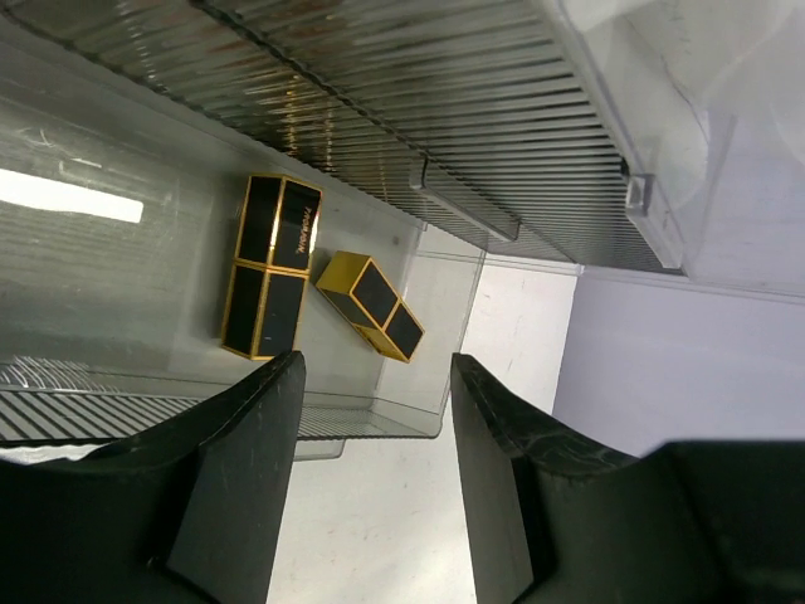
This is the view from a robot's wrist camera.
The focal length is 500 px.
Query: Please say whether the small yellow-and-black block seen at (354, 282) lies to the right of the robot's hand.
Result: no
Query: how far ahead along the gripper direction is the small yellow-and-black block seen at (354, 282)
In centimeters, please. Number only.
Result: 8.1
